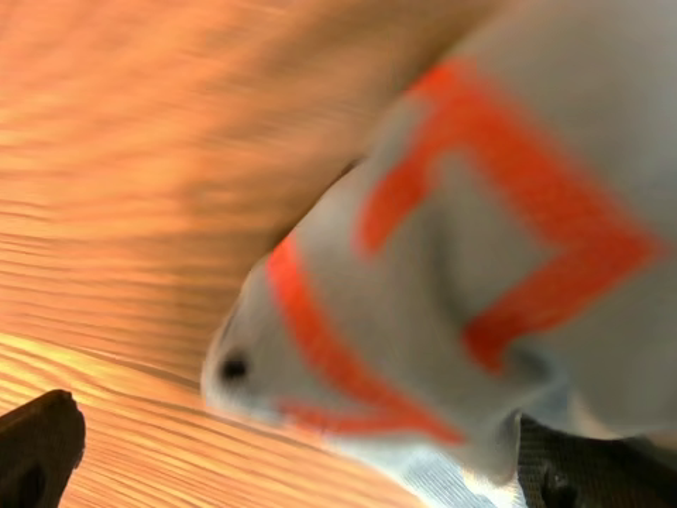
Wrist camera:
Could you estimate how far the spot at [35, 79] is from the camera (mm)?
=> The depth is 118 millimetres.
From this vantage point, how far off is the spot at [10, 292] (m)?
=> Approximately 0.150 metres.
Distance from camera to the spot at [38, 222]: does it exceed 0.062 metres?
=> Yes
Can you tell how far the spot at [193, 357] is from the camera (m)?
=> Roughly 0.134 metres from the viewpoint.
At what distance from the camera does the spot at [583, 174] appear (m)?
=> It's roughly 0.082 metres from the lens.
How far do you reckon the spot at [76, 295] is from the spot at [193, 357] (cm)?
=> Roughly 4.5 centimetres.
